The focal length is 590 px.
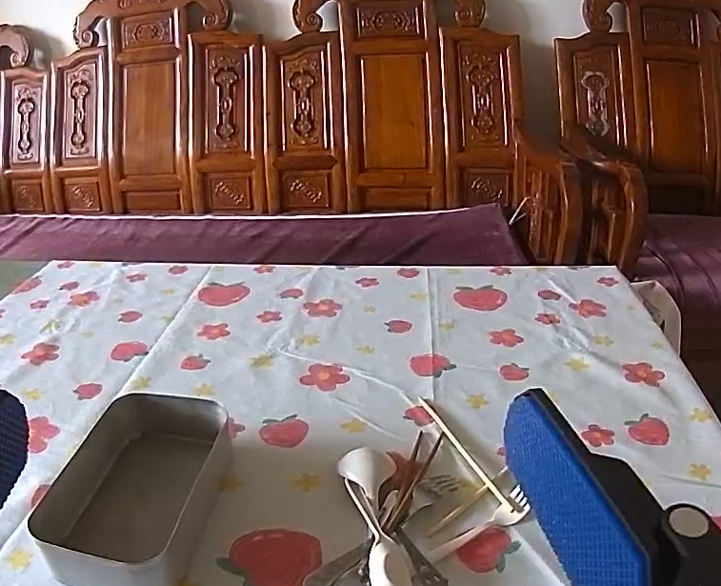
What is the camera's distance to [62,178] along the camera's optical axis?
1637 mm

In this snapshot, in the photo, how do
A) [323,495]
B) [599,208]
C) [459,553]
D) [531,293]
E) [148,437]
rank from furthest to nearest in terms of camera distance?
[599,208] → [531,293] → [148,437] → [323,495] → [459,553]

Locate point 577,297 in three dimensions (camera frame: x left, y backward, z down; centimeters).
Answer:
(-32.4, -83.2, 1.2)

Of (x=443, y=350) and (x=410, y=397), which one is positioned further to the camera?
(x=443, y=350)

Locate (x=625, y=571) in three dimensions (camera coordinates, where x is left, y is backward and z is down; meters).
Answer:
(-0.042, -0.076, 0.043)

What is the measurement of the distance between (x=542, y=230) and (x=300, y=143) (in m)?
0.709

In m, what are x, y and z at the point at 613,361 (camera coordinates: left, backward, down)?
(-0.315, -0.677, 0.089)

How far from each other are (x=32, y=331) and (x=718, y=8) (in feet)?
6.039

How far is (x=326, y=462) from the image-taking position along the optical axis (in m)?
0.546

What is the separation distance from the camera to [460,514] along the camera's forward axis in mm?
481

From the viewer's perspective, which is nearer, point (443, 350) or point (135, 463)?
point (135, 463)

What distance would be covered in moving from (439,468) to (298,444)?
141 millimetres

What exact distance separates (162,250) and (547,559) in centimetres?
114.7

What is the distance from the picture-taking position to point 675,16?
4.427 ft

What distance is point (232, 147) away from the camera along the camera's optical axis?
1.567m

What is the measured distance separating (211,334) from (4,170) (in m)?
1.396

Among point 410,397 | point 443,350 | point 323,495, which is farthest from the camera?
point 443,350

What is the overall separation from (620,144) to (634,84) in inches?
6.79

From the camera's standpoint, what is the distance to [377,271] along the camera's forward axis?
94.6cm

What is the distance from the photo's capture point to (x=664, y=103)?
1.414 meters

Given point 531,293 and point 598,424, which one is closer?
point 598,424

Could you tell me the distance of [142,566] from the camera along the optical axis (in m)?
0.362

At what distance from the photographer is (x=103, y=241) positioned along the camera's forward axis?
140.5 cm
